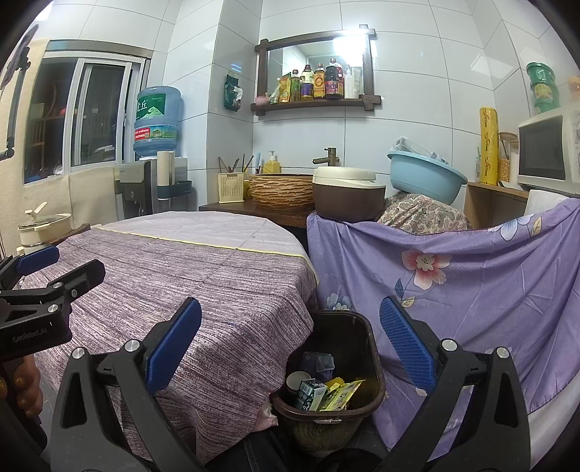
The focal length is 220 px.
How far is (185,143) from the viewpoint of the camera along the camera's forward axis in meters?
1.06

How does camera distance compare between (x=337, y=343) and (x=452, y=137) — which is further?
(x=452, y=137)

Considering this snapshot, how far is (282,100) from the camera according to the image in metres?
1.09

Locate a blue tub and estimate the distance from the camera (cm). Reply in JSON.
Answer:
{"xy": [426, 178], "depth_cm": 65.2}

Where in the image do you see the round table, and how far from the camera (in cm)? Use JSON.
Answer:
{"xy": [203, 275], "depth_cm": 37.5}

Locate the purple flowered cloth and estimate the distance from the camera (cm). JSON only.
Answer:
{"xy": [471, 290], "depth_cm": 39.4}

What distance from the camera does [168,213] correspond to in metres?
0.81

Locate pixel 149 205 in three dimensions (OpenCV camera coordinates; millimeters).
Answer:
(-686, -140, 924)

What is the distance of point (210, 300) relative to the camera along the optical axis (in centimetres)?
30.8

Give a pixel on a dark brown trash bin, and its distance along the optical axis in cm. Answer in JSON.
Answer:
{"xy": [373, 370], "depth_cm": 36.3}

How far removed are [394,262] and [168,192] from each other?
984 millimetres

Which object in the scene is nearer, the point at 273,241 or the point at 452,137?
the point at 273,241

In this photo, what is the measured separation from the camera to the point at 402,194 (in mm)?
785

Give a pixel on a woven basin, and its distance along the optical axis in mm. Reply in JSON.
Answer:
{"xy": [283, 191], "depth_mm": 866}

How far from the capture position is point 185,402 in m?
0.17

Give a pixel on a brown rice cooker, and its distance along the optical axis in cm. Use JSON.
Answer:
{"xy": [347, 198], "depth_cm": 70.2}

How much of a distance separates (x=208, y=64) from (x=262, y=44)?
18.49 inches

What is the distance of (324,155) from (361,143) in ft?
0.70

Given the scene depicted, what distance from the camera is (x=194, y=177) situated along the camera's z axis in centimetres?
108.9

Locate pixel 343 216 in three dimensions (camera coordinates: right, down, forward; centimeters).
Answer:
(17.5, -5.9, 73.3)

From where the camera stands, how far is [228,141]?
113.1 cm

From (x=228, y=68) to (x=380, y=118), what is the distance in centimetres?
88.7
